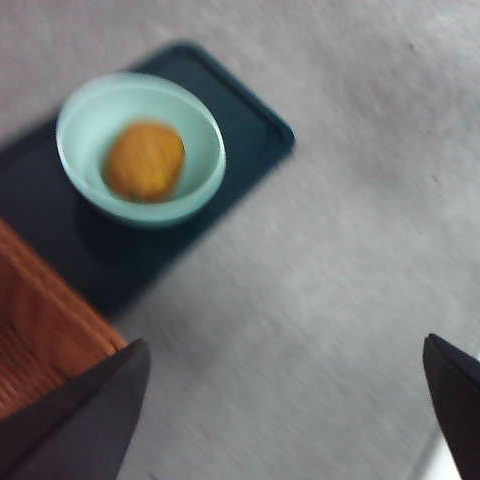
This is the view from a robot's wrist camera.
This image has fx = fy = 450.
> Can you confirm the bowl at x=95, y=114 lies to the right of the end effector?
No
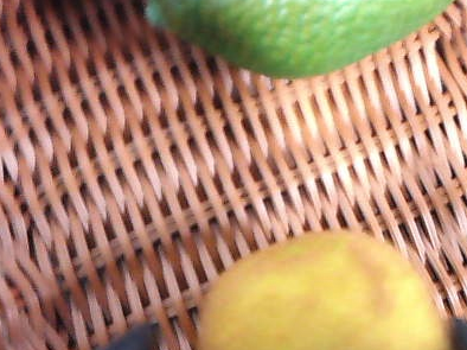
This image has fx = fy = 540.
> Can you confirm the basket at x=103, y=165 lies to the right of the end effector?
No
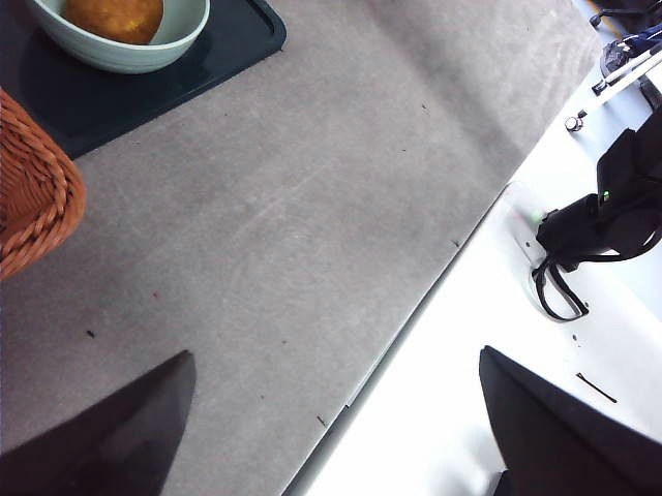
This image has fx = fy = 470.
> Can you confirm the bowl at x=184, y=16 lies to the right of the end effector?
No
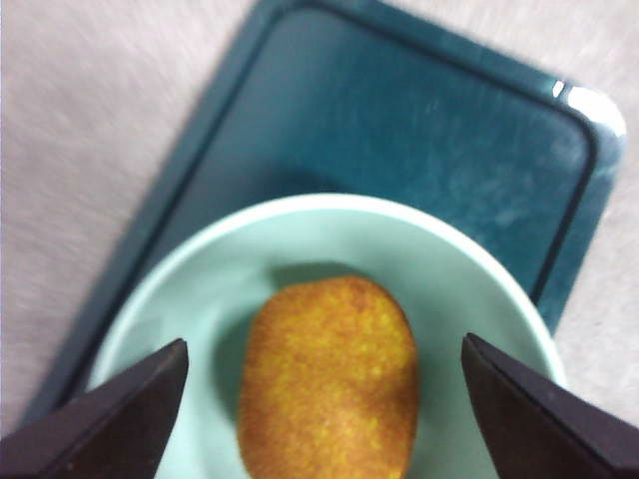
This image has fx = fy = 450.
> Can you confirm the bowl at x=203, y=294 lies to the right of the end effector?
No
